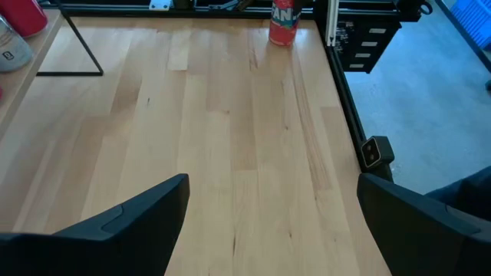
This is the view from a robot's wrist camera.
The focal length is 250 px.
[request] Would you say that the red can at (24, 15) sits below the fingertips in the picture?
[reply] No.
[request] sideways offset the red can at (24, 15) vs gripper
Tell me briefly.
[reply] 12.8 inches to the left to line up with the red can at (24, 15).
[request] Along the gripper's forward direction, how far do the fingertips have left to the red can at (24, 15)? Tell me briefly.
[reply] Still 11.3 inches.
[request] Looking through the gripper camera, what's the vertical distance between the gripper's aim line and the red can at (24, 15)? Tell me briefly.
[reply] Estimate: 4.0 inches up.
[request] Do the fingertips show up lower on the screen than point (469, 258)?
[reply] No.
